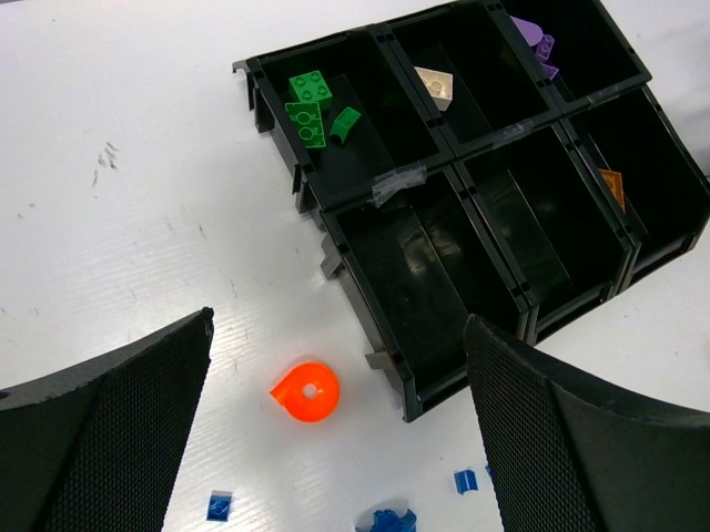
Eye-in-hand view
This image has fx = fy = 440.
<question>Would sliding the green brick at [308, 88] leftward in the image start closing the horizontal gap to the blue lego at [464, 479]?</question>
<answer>no</answer>
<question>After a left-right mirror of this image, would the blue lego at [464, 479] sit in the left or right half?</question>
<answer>left</answer>
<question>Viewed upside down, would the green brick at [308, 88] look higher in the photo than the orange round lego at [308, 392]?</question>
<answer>no</answer>
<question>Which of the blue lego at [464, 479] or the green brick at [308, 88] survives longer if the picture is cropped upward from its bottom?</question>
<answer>the green brick</answer>
